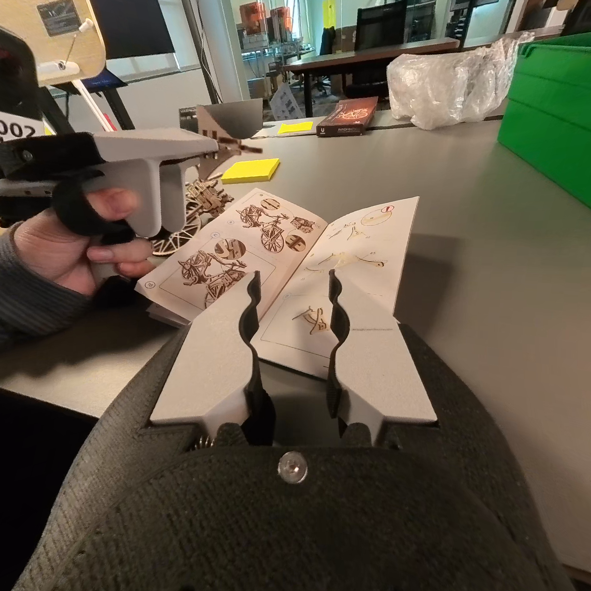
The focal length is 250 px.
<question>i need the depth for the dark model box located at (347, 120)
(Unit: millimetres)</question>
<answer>496mm</answer>
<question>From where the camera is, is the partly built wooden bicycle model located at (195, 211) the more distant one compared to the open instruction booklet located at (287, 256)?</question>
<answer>yes</answer>
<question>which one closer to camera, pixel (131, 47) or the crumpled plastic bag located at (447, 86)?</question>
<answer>the crumpled plastic bag located at (447, 86)</answer>
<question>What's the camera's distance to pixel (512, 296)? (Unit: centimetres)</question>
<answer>16.5cm</answer>
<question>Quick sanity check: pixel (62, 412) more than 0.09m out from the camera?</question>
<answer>yes</answer>
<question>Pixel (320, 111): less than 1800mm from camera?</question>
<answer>no</answer>
